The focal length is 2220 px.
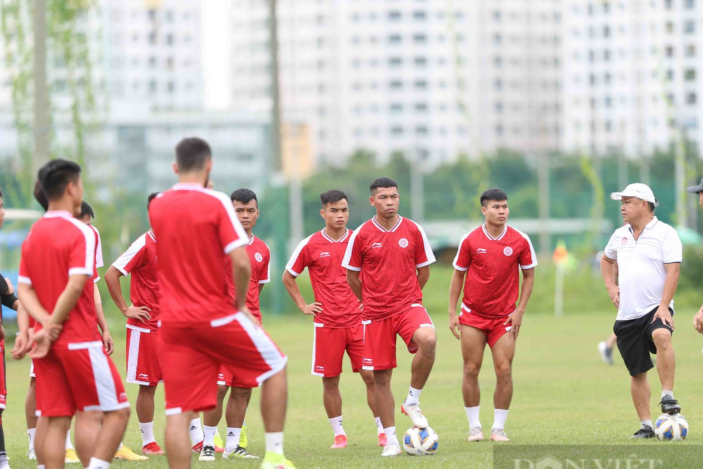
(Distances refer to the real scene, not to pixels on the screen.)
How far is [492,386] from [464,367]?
11660mm

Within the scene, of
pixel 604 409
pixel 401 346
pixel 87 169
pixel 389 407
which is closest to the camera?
pixel 389 407

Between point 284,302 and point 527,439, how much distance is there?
45.1m

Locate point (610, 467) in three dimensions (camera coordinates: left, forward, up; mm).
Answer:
(-1937, 16559, -1741)

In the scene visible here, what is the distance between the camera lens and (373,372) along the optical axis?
19883mm

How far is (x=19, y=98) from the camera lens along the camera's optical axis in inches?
2382

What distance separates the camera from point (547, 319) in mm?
62010

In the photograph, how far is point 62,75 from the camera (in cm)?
6161

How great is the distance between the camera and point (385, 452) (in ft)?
63.5

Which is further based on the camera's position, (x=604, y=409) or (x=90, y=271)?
(x=604, y=409)

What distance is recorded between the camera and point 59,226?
13.9 meters

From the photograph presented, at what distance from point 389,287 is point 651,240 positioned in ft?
8.67

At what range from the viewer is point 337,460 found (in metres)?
18.9

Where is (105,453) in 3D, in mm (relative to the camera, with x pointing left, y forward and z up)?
(1544, 13961, -1377)

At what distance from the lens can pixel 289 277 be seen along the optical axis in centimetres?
2207

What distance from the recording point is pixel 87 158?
61059 millimetres

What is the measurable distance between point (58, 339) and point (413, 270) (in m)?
7.10

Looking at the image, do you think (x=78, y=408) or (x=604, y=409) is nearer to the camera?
(x=78, y=408)

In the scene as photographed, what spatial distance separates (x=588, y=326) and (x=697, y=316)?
128ft

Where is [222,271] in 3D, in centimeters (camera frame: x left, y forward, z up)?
(81, 1390, -23)

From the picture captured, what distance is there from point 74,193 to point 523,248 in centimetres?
799

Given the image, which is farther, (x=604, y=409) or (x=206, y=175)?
(x=604, y=409)

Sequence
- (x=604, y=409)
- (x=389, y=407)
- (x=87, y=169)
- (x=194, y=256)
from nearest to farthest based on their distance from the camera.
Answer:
(x=194, y=256)
(x=389, y=407)
(x=604, y=409)
(x=87, y=169)
